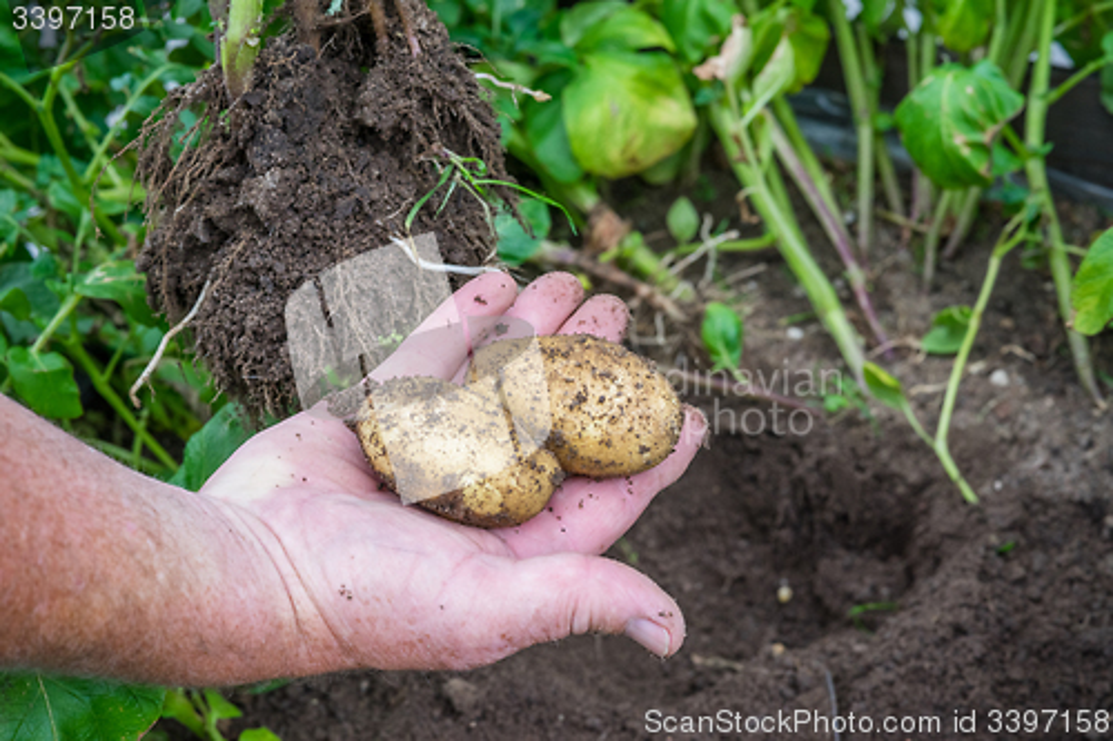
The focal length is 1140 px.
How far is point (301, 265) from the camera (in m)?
0.34
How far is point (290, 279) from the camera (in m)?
0.34
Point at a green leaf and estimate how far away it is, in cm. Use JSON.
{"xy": [958, 123], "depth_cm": 47.6}
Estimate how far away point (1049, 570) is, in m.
0.45
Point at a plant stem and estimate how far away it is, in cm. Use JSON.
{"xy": [789, 236], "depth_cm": 55.6}
